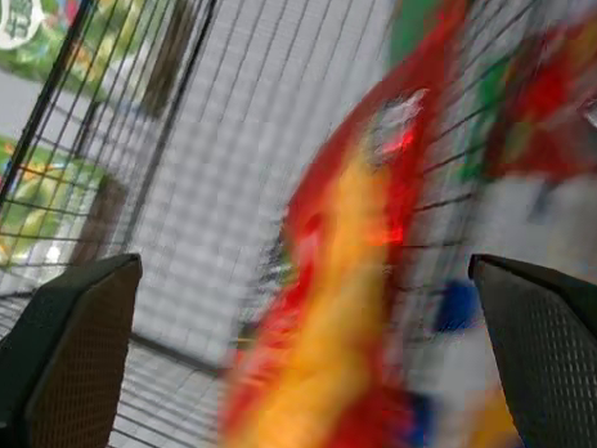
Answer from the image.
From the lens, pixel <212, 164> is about 40.7 centimetres away.
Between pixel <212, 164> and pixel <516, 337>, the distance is 34.0 centimetres.
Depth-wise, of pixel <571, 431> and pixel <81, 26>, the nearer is pixel <571, 431>.
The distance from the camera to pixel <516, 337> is 9.2 centimetres.
